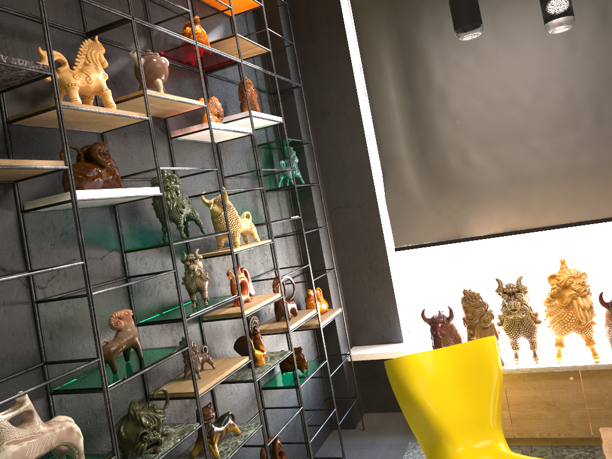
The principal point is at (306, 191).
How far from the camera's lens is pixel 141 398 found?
2345mm

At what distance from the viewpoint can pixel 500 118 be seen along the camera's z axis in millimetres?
3960

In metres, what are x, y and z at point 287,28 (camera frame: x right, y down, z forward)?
(-0.15, -1.34, 4.38)

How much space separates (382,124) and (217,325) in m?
2.15

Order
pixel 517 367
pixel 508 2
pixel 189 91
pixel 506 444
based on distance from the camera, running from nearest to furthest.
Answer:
pixel 506 444, pixel 189 91, pixel 517 367, pixel 508 2

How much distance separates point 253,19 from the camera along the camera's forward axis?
4.23m

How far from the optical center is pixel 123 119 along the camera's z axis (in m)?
2.23

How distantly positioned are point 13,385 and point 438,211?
316cm

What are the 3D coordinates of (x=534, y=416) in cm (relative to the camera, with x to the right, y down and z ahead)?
(145, 144, 337)

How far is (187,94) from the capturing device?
10.3 feet

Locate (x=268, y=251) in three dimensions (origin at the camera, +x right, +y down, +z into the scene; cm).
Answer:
(-27, 43, 373)

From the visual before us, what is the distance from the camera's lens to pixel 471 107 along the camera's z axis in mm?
4023

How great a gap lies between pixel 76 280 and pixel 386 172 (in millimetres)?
2727

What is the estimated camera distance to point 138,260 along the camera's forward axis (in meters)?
2.49

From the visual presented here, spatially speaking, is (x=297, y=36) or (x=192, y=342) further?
(x=297, y=36)

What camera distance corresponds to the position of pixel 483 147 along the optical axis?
4.00 meters

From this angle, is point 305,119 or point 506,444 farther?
point 305,119

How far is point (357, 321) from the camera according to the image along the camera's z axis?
442cm

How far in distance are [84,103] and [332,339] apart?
2750mm

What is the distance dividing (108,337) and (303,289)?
2107 millimetres

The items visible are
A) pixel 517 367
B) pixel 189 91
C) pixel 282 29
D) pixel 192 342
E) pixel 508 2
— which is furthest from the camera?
pixel 282 29

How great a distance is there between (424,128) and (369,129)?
0.52m

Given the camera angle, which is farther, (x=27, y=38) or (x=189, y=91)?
(x=189, y=91)
